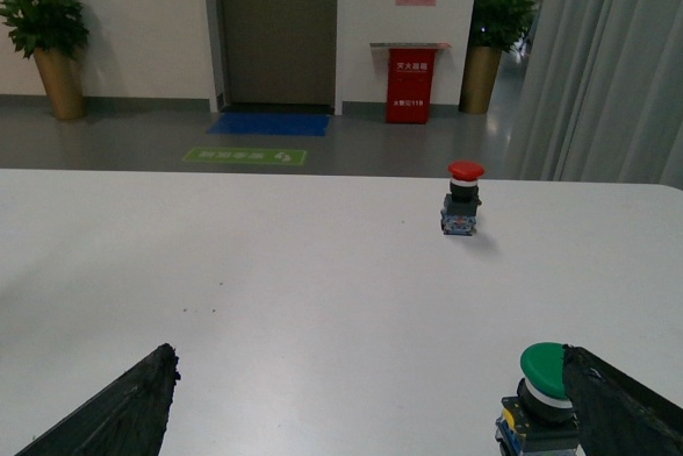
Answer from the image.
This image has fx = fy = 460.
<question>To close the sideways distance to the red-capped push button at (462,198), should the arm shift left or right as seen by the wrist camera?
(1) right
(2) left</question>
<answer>1</answer>
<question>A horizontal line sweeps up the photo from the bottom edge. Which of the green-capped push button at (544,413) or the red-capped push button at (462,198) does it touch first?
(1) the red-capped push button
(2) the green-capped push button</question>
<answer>2</answer>
